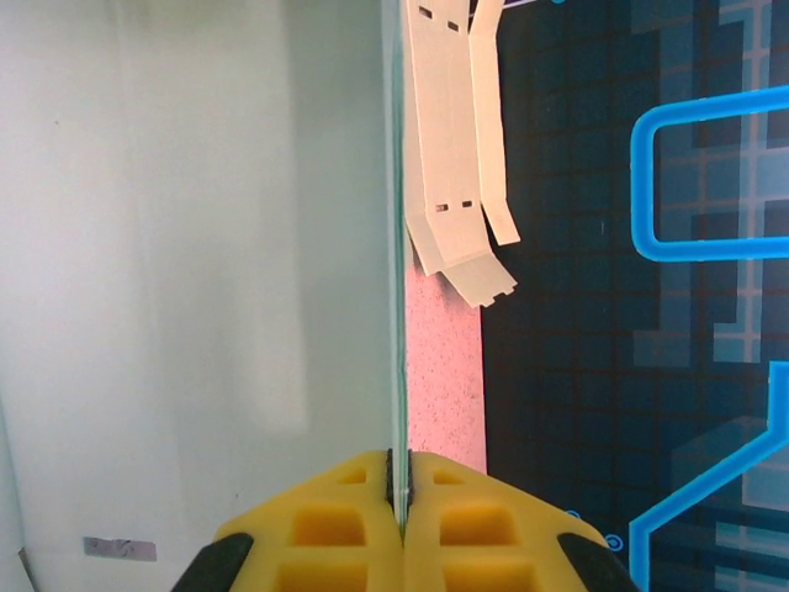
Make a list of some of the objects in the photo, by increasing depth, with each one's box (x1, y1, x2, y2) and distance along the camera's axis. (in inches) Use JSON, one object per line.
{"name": "beige cardboard piece", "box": [404, 0, 515, 306], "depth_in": 15.2}
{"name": "pink speckled sheet", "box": [406, 266, 486, 472], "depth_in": 15.7}
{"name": "beige cardboard piece", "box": [468, 0, 520, 244], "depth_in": 16.7}

